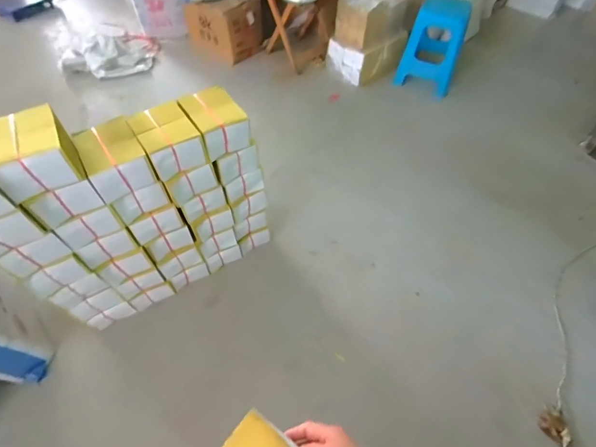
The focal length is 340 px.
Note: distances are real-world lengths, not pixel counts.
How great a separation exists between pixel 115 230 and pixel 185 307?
47.8 cm

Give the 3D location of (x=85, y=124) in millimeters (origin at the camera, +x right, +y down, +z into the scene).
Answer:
(-1304, -609, 2108)

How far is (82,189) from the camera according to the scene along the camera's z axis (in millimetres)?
927

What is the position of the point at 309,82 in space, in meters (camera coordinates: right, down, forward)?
(0.084, -0.985, 2.369)

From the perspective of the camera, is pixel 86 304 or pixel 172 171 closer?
pixel 172 171

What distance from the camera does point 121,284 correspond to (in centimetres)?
122.4

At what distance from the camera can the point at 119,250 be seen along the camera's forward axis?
1138 mm

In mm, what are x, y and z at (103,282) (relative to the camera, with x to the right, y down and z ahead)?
(-663, 203, 1171)

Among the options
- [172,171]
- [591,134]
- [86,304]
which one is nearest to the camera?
[172,171]

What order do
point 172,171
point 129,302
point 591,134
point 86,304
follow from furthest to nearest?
1. point 591,134
2. point 129,302
3. point 86,304
4. point 172,171

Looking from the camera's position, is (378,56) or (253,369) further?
(378,56)

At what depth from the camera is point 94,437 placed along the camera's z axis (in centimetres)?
124.4

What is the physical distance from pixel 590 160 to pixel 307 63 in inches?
71.07

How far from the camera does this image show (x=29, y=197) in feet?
2.813

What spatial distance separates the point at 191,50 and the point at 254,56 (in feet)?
1.509

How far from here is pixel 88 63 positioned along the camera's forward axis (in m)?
2.218

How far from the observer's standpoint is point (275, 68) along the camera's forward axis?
2.404m

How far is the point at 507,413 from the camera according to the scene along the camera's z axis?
126.4 cm

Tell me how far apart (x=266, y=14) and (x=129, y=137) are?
1708mm

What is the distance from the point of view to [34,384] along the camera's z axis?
1217 mm

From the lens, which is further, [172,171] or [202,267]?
[202,267]

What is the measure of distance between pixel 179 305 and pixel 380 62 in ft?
6.087

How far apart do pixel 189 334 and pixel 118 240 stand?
0.504m
